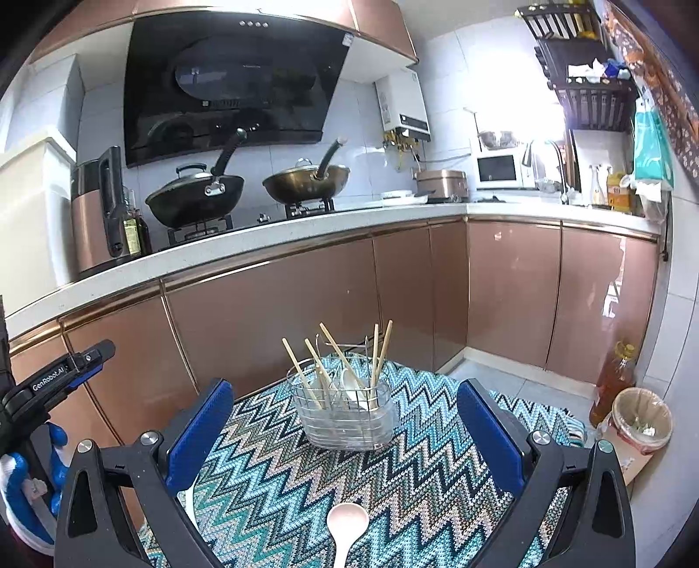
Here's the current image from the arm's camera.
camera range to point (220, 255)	0.506 m.
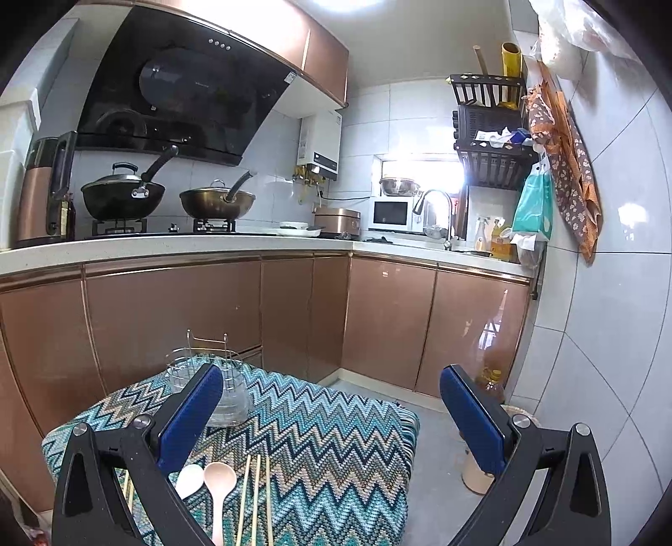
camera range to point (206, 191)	0.812 m.
